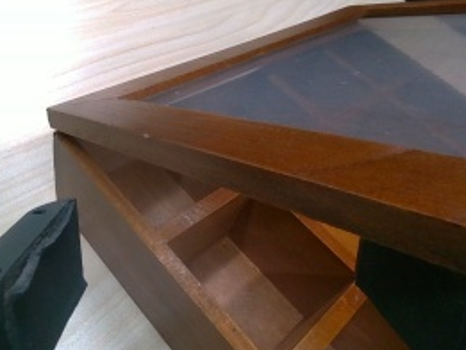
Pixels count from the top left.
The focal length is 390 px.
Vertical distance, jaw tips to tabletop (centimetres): 8.9
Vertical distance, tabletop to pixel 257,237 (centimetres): 2.4
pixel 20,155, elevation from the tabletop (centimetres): 0.0
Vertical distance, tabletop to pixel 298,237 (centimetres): 4.4
